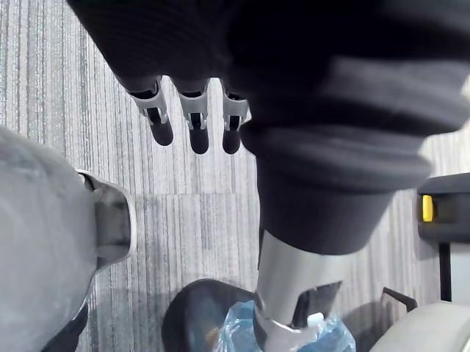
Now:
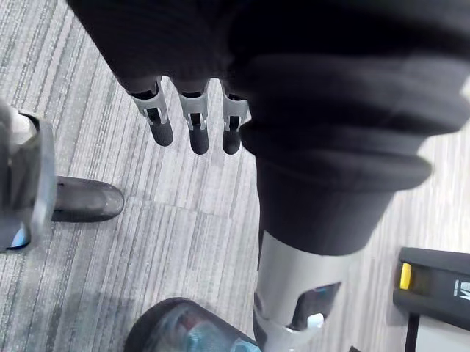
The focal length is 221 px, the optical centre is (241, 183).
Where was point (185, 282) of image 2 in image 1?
[204, 262]
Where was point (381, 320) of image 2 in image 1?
[410, 256]
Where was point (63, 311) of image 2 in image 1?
[98, 312]
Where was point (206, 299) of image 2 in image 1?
[229, 274]
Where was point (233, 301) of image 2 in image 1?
[257, 269]
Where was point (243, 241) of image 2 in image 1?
[252, 212]
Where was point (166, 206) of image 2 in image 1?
[167, 196]
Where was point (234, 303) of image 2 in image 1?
[258, 271]
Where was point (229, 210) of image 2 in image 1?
[230, 185]
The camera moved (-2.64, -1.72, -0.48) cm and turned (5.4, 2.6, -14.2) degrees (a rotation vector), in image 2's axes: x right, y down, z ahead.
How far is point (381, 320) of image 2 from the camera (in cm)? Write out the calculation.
Match in image 1: (410, 256)
Lens distortion: small
Without the rotation = (410, 256) rotated by (-5.4, -2.6, 14.2) degrees = (376, 316)
Parallax in x = 376 - 381 = -5 px, too small to triangulate
Depth by eye ≈ 99.9 cm
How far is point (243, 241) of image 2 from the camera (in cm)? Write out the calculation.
Match in image 1: (252, 212)
Lens distortion: small
Without the rotation = (252, 212) rotated by (-5.4, -2.6, 14.2) degrees = (232, 234)
Parallax in x = 232 - 243 = -11 px
Pixels from centre = 232 - 241 = -9 px
Depth = (focal length * move right - pixels from centre * move ahead) / parallax = (221 * (-2.64) - (-9) * (-0.48)) / (-11) = (-583.44 - 4.32) / (-11) = -587.76 / (-11) = 53.4 cm
